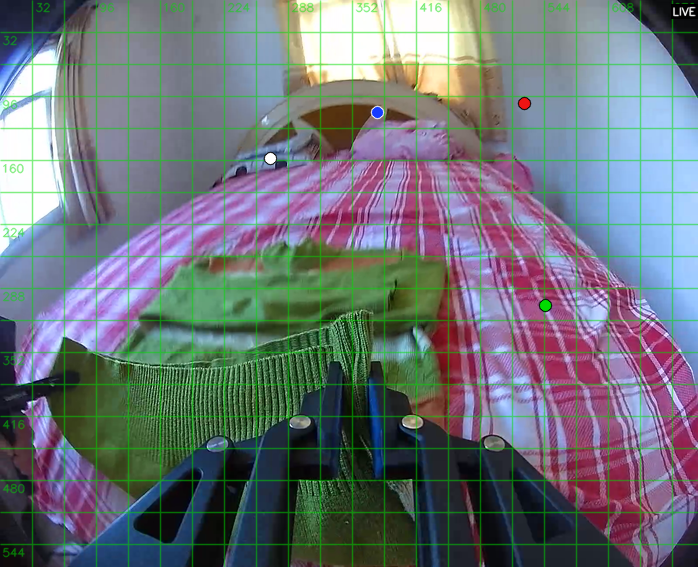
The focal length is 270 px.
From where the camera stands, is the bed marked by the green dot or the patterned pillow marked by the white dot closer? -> The bed
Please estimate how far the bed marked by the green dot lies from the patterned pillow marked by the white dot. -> 162.1 centimeters
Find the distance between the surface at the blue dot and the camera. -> 139.3 centimeters
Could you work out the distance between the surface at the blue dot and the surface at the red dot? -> 102.1 centimeters
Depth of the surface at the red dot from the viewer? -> 112.1 centimeters
